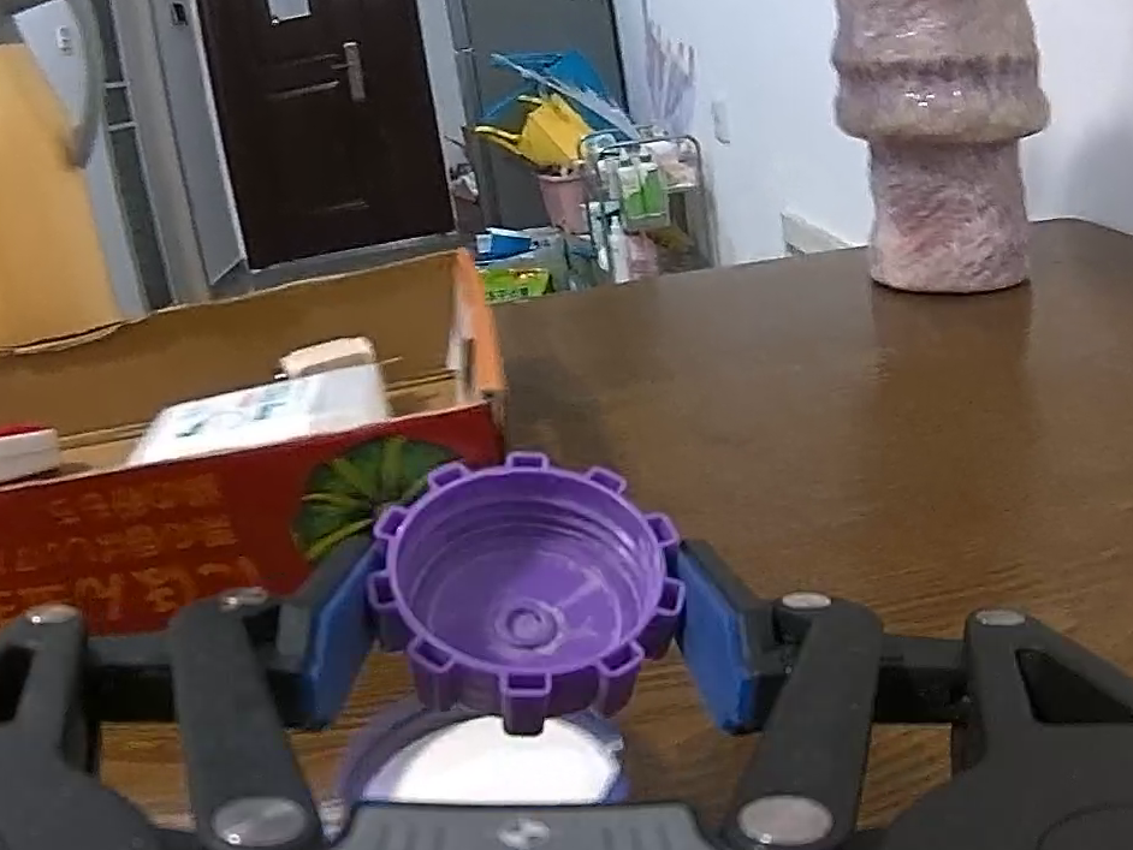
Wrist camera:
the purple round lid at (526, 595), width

Around 0.044 m, I'd say.

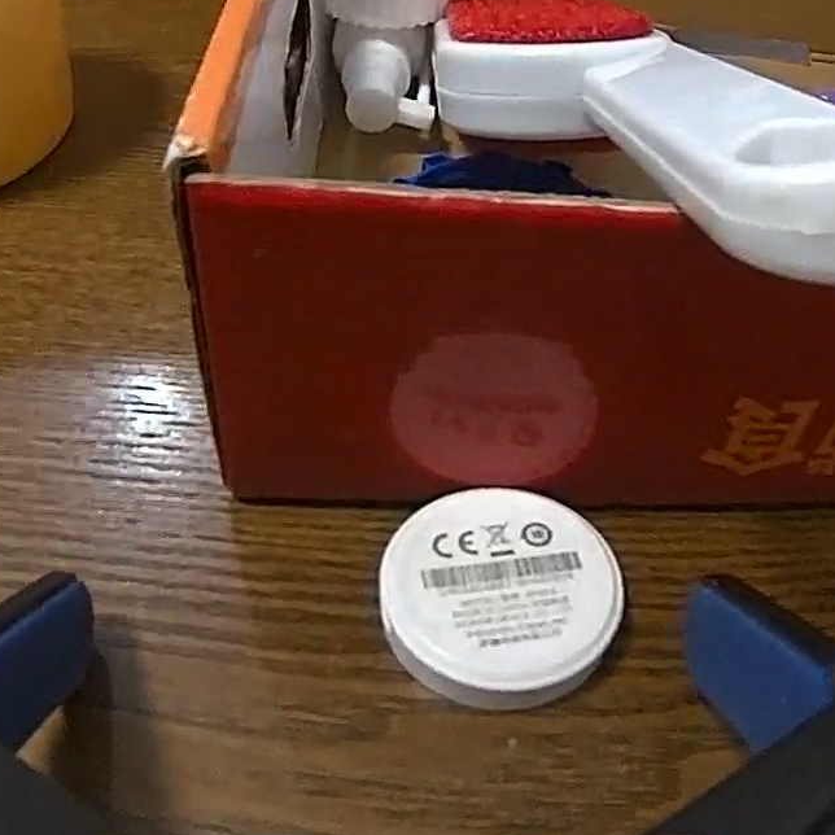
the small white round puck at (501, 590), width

Around 0.040 m, I'd say.

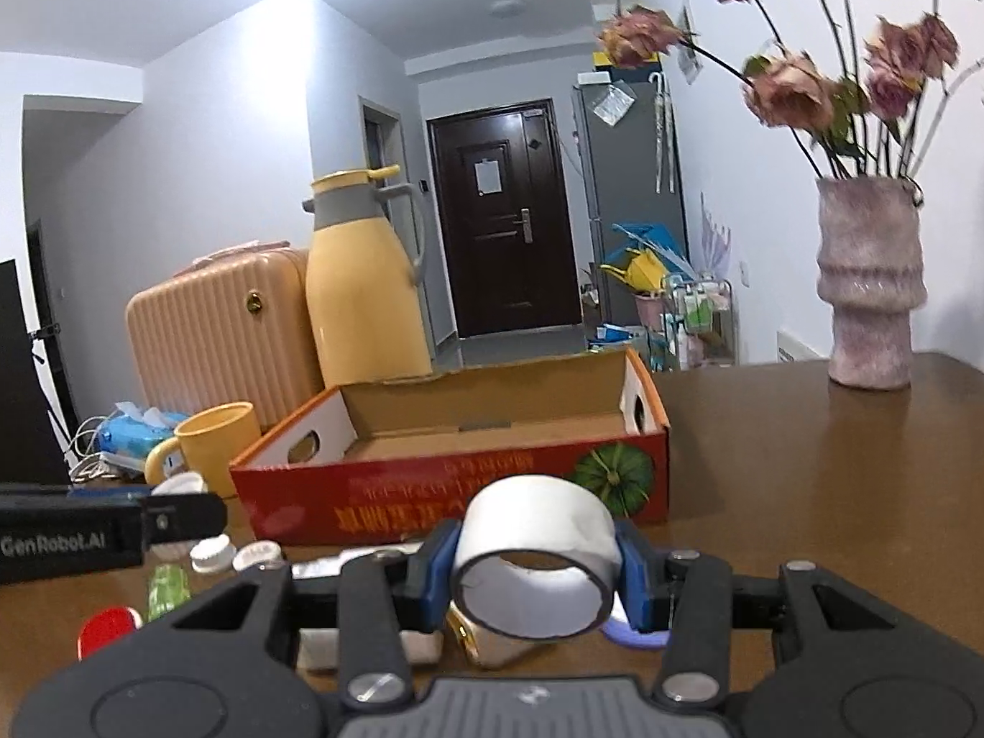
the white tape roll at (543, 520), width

Around 0.037 m, I'd say.

